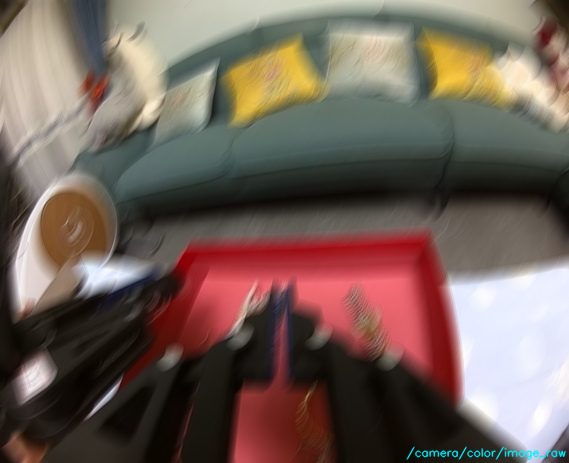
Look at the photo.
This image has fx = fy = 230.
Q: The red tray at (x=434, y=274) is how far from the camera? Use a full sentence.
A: The camera sees the red tray at (x=434, y=274) at a depth of 145 millimeters.
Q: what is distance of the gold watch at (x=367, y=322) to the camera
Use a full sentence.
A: The gold watch at (x=367, y=322) sits 167 millimeters from the camera.
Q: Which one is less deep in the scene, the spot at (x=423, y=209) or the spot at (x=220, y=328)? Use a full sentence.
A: Between the spot at (x=423, y=209) and the spot at (x=220, y=328), the one more in the foreground is the spot at (x=220, y=328).
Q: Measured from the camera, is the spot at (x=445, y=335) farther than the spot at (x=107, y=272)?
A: no
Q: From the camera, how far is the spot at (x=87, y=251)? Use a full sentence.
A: The spot at (x=87, y=251) lies at roughly 791 millimeters from the camera.
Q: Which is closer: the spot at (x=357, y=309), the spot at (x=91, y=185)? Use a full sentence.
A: The spot at (x=357, y=309) and the spot at (x=91, y=185) differ in depth, and the closer of them is the spot at (x=357, y=309).
